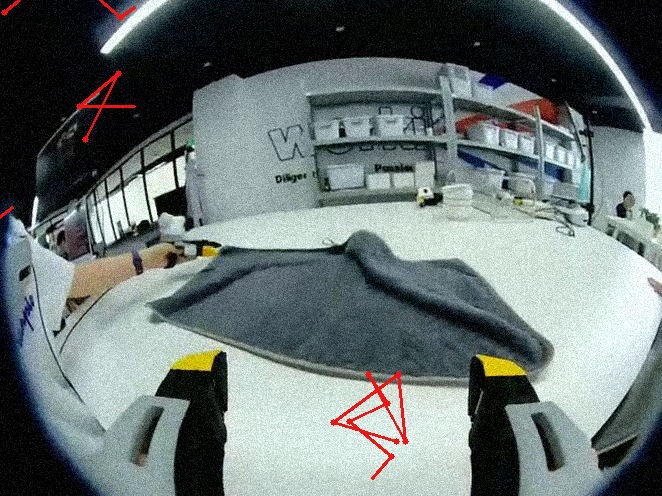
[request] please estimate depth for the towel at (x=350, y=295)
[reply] 35.7 cm
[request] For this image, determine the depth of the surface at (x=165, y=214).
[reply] 42.2 cm
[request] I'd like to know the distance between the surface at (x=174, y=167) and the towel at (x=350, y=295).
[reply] 428.9 cm
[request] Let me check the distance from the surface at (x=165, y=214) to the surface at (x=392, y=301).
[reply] 57.4 cm
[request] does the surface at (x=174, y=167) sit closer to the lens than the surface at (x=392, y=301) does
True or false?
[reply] false
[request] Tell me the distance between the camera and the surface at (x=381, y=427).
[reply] 15.1 cm
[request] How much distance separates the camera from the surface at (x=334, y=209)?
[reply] 109.1 cm
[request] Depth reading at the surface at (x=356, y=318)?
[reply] 30.0 cm
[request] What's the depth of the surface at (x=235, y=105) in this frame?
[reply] 210.4 cm
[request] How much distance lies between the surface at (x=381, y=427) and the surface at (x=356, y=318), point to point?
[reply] 16.4 cm
